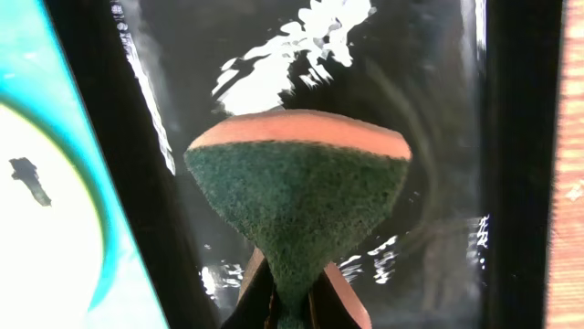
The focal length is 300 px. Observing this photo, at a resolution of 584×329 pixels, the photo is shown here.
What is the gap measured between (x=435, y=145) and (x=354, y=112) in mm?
47

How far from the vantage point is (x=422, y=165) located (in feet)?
0.525

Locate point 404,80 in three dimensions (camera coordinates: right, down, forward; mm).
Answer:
(58, -41, 148)

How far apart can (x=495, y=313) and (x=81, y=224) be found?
0.261 meters

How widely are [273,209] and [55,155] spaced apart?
17.4 centimetres

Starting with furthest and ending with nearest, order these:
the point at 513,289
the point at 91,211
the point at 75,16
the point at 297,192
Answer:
the point at 91,211 → the point at 513,289 → the point at 75,16 → the point at 297,192

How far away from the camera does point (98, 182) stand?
0.592 ft

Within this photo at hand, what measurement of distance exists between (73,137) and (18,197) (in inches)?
2.43

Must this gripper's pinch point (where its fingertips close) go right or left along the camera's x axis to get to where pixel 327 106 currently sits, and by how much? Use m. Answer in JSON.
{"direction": "right", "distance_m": 0.020}

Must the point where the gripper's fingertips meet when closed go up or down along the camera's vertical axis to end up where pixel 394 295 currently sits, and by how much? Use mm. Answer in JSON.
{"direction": "down", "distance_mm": 49}

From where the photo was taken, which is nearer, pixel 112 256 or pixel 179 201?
pixel 179 201

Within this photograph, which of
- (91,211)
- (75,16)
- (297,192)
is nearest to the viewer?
(297,192)

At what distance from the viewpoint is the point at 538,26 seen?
4.39 inches

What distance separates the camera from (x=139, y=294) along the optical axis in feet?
0.673

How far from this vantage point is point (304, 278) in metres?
0.074

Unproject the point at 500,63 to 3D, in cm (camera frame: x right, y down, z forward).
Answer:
(9.6, -4.5, 13.3)

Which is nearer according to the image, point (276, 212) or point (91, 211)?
point (276, 212)

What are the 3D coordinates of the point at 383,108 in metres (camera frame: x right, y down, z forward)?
(0.049, -0.028, 0.153)

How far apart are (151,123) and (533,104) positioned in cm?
17.9

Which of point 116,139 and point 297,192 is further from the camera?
point 116,139

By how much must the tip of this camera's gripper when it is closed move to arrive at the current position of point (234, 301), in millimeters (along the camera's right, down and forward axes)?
(-36, 58, 104)

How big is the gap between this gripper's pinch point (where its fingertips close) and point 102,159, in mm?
97

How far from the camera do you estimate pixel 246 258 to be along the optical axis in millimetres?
188

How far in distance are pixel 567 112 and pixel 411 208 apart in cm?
8.9

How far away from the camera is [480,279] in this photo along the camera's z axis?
17.5cm

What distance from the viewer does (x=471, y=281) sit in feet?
0.583

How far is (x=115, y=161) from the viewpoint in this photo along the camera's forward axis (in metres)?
0.136
